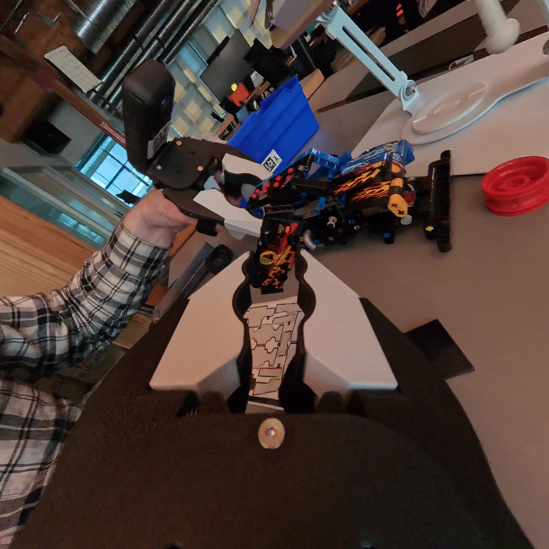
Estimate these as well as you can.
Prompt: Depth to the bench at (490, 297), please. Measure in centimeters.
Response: 13.2

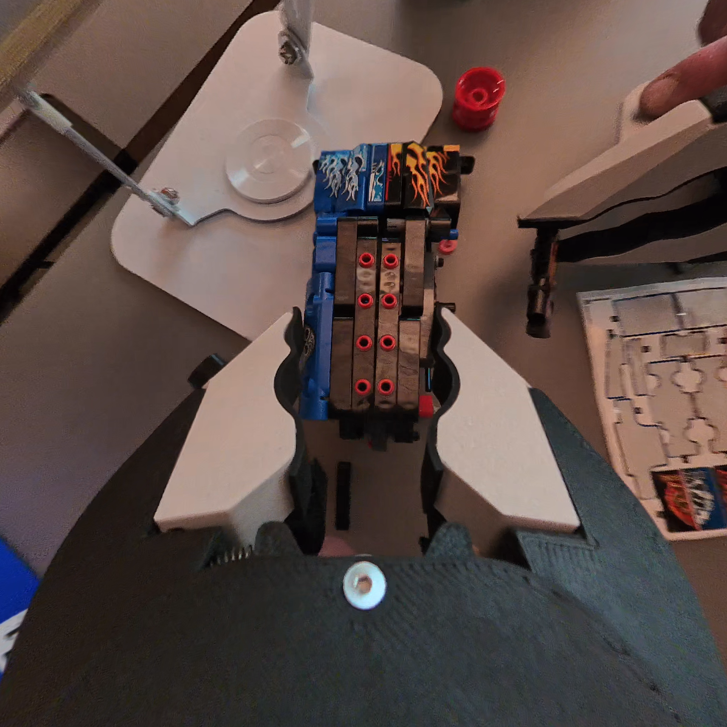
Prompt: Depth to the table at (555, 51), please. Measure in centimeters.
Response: 22.5

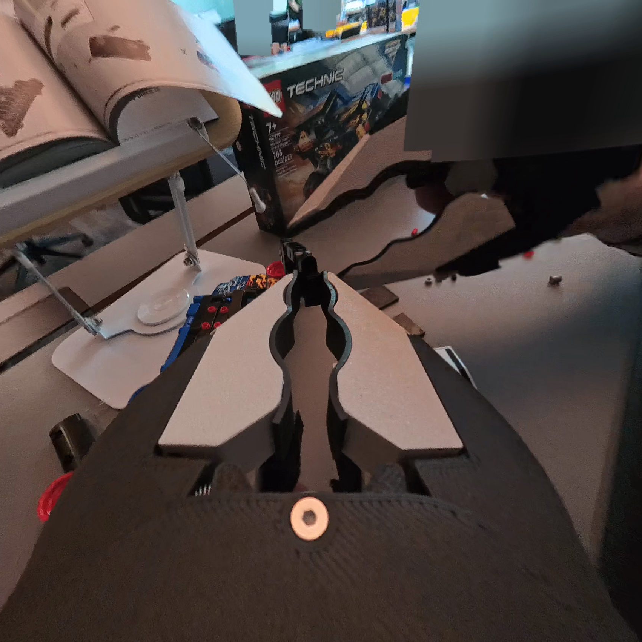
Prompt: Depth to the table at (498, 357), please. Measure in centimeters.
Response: 26.1

